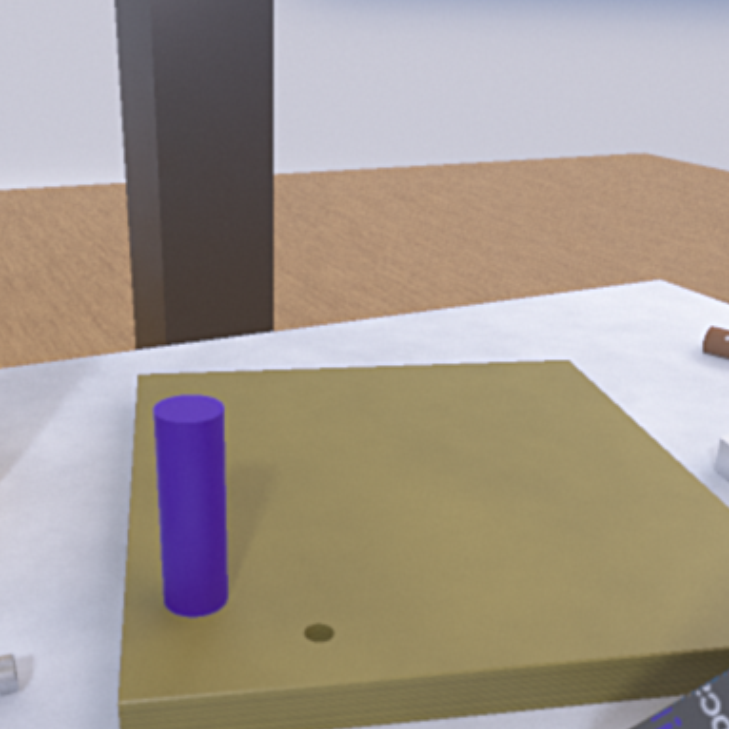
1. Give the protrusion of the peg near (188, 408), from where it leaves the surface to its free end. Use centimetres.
Roughly 5 centimeters
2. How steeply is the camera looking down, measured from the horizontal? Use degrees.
Roughly 21°
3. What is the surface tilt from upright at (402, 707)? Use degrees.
Roughly 0°
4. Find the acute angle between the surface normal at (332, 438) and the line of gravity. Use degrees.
Roughly 0°
